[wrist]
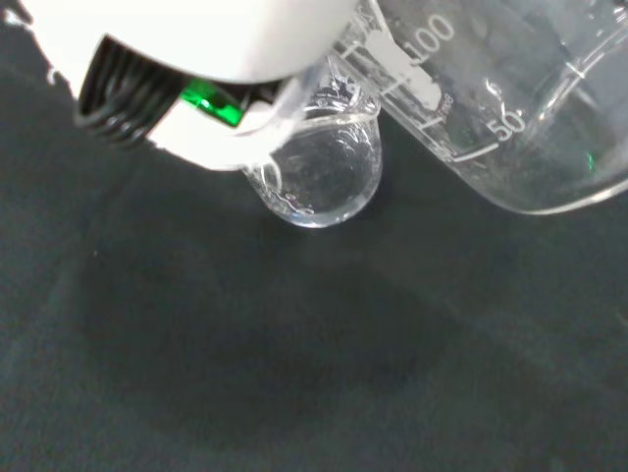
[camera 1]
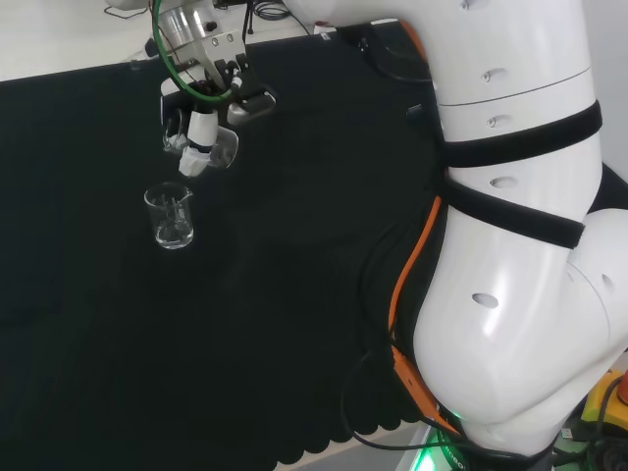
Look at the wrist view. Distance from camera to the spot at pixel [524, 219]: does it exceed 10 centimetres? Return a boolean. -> true
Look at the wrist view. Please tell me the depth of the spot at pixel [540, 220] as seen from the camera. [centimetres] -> 27.5 centimetres
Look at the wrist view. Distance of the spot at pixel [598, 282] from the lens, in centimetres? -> 26.3 centimetres
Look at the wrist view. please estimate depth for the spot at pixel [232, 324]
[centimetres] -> 28.4 centimetres
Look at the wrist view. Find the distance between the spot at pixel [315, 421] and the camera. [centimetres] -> 26.4 centimetres
